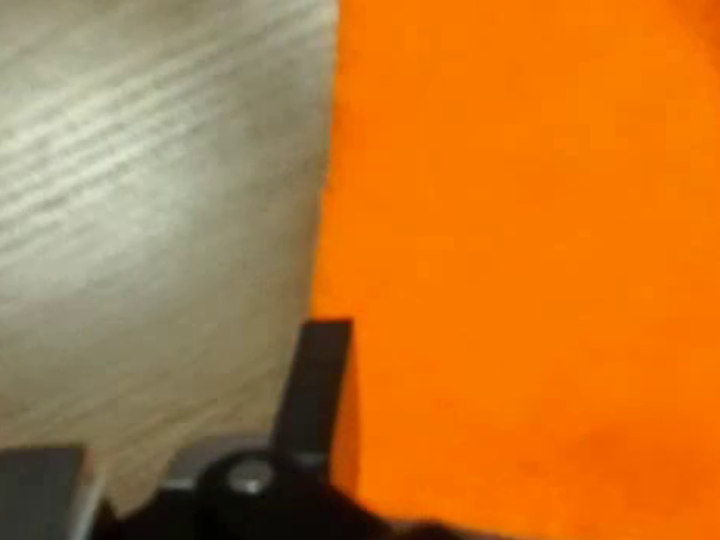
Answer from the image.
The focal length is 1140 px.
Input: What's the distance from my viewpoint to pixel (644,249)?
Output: 26.5 centimeters
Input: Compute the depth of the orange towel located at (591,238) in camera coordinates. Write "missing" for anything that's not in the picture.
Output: 26.7 centimeters
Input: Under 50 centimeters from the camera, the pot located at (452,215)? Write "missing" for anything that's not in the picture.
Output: missing
